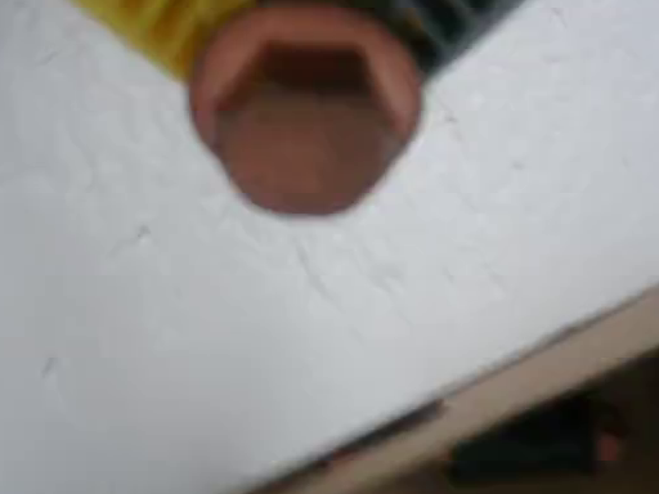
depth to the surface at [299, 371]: 27 centimeters
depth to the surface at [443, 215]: 25 centimeters
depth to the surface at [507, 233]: 25 centimeters
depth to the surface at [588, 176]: 24 centimeters
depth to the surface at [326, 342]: 27 centimeters
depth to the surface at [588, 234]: 24 centimeters
